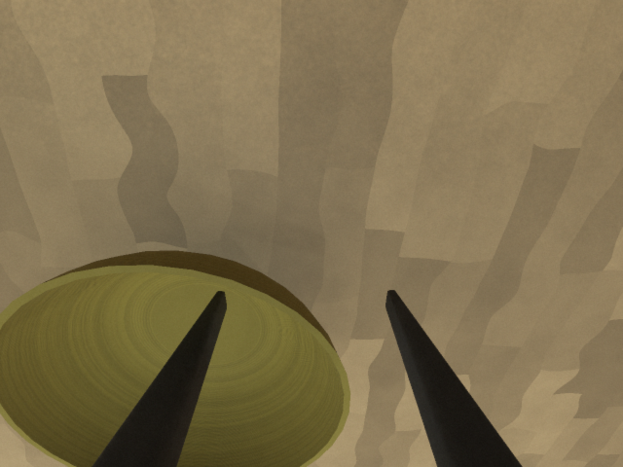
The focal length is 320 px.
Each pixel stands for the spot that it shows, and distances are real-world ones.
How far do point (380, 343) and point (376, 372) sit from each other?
1.05 inches

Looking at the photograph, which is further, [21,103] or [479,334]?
[479,334]

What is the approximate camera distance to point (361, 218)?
0.16 metres

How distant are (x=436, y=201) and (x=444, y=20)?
0.08 m

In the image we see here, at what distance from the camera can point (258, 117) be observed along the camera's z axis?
137 mm

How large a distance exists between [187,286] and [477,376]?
0.20m

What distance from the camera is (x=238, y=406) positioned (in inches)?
7.92

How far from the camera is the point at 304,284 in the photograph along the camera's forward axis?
0.590 ft

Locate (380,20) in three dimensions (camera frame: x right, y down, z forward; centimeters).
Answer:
(2.6, -8.1, 12.2)

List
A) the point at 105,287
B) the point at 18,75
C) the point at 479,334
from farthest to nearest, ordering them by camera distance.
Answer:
the point at 479,334 → the point at 105,287 → the point at 18,75

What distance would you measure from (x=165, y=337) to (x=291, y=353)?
7.5 cm

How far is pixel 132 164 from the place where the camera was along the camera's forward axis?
14.5 cm

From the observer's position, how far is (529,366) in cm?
21.9

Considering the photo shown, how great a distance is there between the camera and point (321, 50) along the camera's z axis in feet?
0.41

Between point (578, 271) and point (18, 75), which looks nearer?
point (18, 75)

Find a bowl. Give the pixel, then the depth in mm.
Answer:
(128,336), 184 mm

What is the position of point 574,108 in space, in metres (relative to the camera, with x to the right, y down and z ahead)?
(0.114, -0.054, 0.139)

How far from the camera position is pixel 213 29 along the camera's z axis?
0.399 feet
